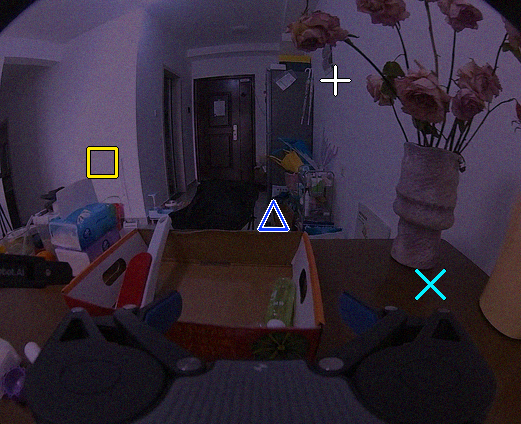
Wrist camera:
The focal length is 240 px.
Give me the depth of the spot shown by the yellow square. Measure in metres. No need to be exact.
2.3
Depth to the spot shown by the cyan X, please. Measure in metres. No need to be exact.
0.4
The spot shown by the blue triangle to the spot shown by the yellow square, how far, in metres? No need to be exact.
2.1
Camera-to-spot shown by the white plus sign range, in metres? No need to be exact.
1.6
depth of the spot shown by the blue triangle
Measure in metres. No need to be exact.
2.3
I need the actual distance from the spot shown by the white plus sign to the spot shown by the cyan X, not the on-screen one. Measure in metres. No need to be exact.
1.9
